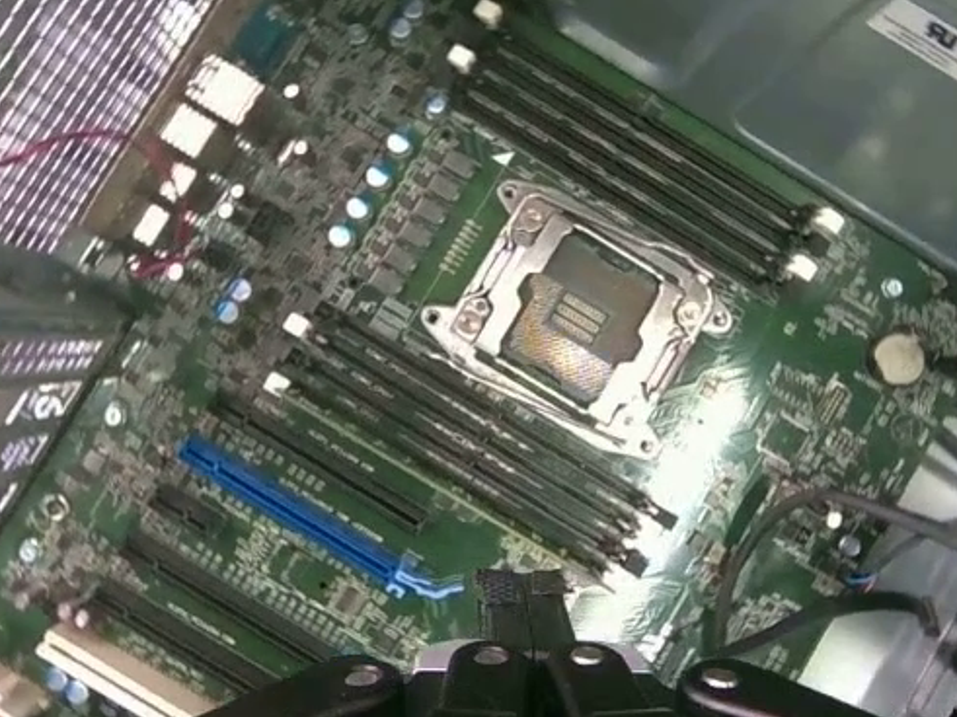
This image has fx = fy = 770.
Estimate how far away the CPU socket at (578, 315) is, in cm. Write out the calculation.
True size ≈ 8.4 cm
Endpoints: (483, 263), (676, 369)
Size in pixels = √((676 - 483)² + (369 - 263)²) = 220 px
Depth = focal length · true size / size in pixels = 770 · 8.4 / 220 = 29.4 cm
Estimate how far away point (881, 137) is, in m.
0.245
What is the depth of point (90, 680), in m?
0.270
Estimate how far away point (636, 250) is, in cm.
29.6
